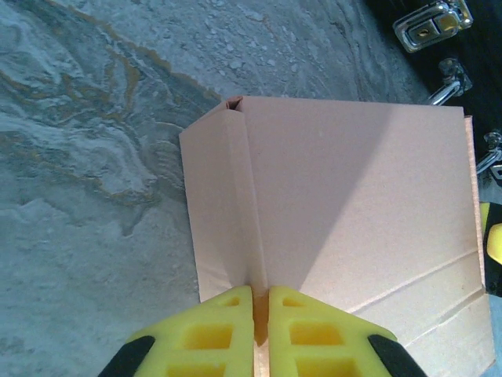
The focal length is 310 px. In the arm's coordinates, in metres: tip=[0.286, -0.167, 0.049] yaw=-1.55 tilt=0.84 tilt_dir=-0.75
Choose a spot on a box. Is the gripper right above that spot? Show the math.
Box: at (353, 196)
Spot straight below the gripper: (211, 289)
Error right in the image ≈ 0.039 m
Error up in the image ≈ 0.034 m
Image right, in the arm's axes = (cos(yaw), sin(yaw)) = (cos(-1.55), sin(-1.55)) = (0.021, -1.000)
Image up, in the arm's axes = (-sin(yaw), cos(yaw)) = (1.000, 0.021)
Move = error right × image right + error up × image up = 0.039 × (0.021, -1.000) + 0.034 × (1.000, 0.021) = (0.035, -0.038) m
Target = tip + move = (0.286, -0.167) + (0.035, -0.038) = (0.321, -0.205) m
Length of the move = √(0.035² + (-0.038)²) = 0.052 m
Lined up (within 0.02 m)? 0.052 ≥ 0.02, so no
